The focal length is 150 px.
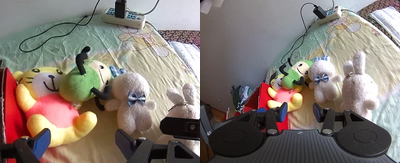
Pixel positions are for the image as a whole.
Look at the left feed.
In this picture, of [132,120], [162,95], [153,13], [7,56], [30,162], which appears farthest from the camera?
[153,13]

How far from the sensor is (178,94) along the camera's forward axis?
0.864 feet

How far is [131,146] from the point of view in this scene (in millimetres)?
99

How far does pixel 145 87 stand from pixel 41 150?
0.223 metres

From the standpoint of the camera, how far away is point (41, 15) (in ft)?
1.702

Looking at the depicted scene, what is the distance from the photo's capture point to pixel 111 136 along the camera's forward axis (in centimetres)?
27.0

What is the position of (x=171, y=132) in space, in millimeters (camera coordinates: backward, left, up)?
(-120, -67, -45)

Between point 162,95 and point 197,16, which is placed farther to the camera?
point 197,16

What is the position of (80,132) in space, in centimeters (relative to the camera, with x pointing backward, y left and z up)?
(-23.5, 3.1, -8.5)

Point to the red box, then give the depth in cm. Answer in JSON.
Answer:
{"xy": [8, 90], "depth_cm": 19.1}

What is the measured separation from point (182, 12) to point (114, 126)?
809mm

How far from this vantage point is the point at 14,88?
21.9 centimetres

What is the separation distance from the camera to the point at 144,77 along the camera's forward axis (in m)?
0.373

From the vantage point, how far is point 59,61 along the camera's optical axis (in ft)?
1.330

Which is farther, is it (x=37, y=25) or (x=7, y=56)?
(x=37, y=25)

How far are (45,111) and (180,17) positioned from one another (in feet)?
2.935

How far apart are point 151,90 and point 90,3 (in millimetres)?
432

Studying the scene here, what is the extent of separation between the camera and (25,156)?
0.067 metres
